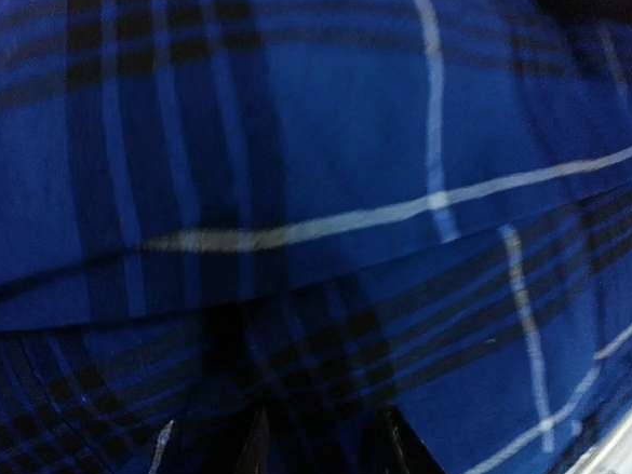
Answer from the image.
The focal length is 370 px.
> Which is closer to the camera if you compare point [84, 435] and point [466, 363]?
Point [84, 435].
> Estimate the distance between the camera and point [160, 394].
~7.3 cm.
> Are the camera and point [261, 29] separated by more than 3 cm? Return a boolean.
True
